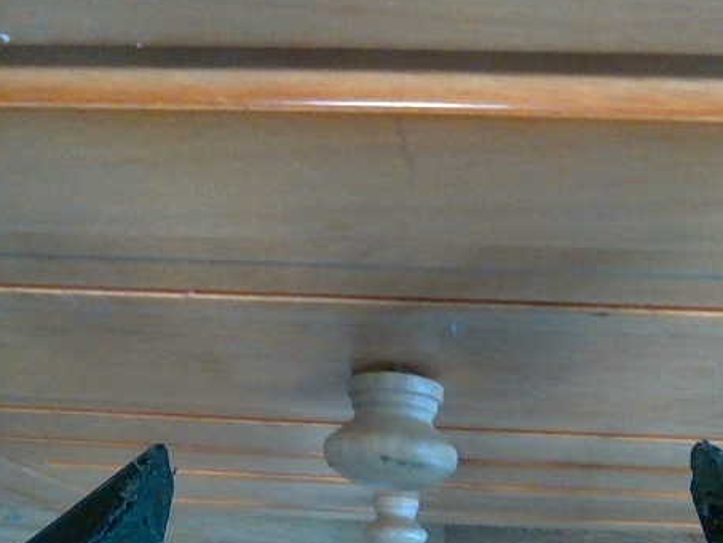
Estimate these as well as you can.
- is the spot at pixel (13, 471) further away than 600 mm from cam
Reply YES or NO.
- NO
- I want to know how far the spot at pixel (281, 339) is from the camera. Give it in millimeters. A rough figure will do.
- around 103 mm
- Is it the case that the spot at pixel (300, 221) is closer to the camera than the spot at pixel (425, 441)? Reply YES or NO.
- YES
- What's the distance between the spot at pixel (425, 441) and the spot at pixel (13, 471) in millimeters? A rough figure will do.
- around 209 mm
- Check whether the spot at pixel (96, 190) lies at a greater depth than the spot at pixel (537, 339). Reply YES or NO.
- NO
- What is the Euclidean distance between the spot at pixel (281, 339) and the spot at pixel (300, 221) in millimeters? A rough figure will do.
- around 36 mm
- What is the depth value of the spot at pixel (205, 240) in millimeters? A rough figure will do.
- around 77 mm
